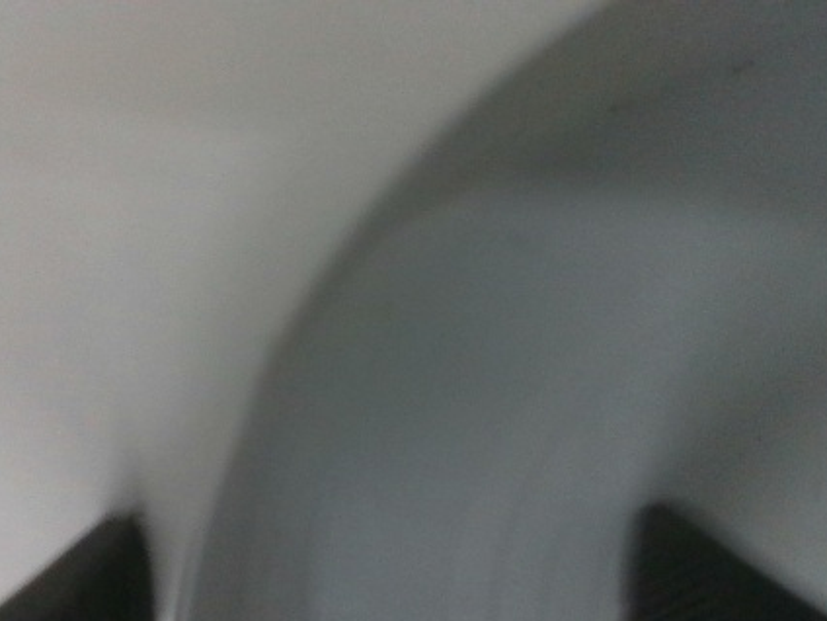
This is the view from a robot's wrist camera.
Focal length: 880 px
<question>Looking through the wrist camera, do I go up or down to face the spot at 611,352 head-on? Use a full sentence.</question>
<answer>To aim directly at the spot at 611,352, the end effector must shift, in its own camera frame, up.</answer>
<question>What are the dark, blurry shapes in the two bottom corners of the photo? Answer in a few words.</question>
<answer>Probably the gripper's fingers</answer>
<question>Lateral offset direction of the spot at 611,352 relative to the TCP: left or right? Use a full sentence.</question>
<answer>In the photo, the spot at 611,352 is found to the right of the gripper.</answer>
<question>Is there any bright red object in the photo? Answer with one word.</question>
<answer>No</answer>
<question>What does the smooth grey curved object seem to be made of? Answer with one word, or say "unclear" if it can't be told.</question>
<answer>Unclear</answer>
